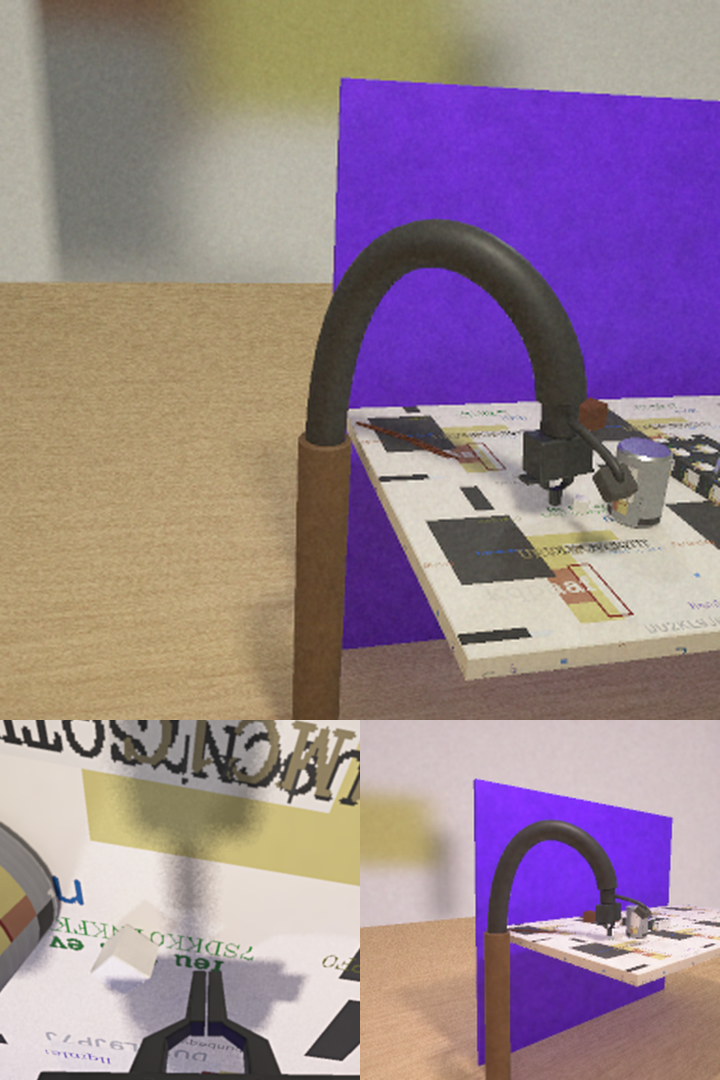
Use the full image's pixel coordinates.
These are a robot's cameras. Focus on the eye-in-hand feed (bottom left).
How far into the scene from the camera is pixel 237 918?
0.123 m

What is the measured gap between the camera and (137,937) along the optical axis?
0.135 meters

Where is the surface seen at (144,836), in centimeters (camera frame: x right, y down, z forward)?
(-1.3, -2.4, 10.6)

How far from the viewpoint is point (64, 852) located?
0.116 m

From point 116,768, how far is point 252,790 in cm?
4.6

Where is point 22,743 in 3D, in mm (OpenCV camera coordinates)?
(-50, -50, 94)

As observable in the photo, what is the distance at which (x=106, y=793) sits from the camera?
0.323 feet

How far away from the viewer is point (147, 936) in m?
0.139

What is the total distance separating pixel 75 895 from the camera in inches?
5.10

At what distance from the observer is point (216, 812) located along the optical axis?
0.313 ft

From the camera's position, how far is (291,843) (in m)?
0.097
